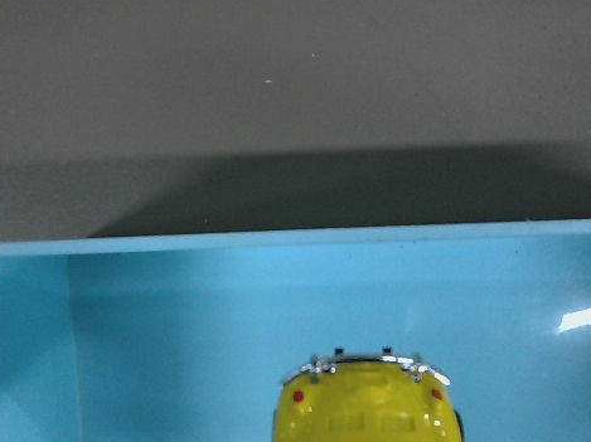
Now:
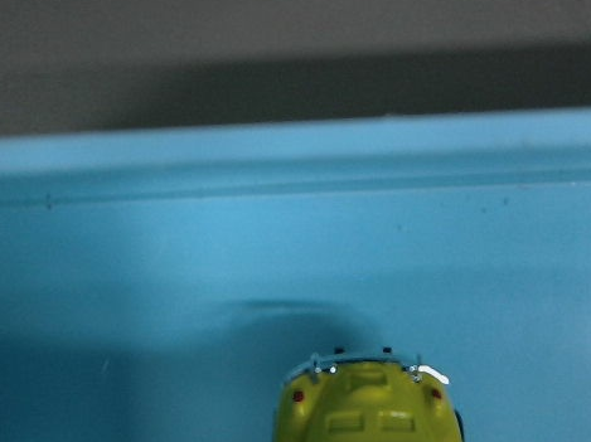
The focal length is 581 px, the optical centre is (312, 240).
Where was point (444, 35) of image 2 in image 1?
[374, 128]
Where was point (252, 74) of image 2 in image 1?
[246, 151]
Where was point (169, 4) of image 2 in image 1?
[191, 104]
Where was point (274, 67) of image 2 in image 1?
[261, 146]
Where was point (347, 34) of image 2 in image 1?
[310, 126]
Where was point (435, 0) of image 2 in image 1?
[368, 105]
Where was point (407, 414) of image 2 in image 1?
moved
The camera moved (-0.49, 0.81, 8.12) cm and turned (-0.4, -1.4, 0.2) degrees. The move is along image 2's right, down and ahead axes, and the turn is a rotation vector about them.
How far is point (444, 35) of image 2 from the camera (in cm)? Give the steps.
In image 1: (374, 128)
Lens distortion: small
Without the rotation = (374, 128) rotated by (0.4, 1.4, -0.2) degrees = (388, 123)
Disparity in y = 123 - 35 = 88 px
Pixels from centre = 123 - 240 = -117 px
Depth = (focal length × move down - pixels from centre × move ahead) / disparity = (581 × 0.81 - (-117) × 8.12) / 88 = (470.61 - (-950.04)) / 88 = 1420.65 / 88 = 16.1 cm
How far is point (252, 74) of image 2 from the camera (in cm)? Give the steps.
In image 1: (246, 151)
Lens distortion: small
Without the rotation = (246, 151) rotated by (0.4, 1.4, -0.2) degrees = (260, 147)
Disparity in y = 147 - 74 = 73 px
Pixels from centre = 147 - 240 = -93 px
Depth = (focal length × move down - pixels from centre × move ahead) / disparity = (581 × 0.81 - (-93) × 8.12) / 73 = (470.61 - (-755.16)) / 73 = 1225.77 / 73 = 16.8 cm
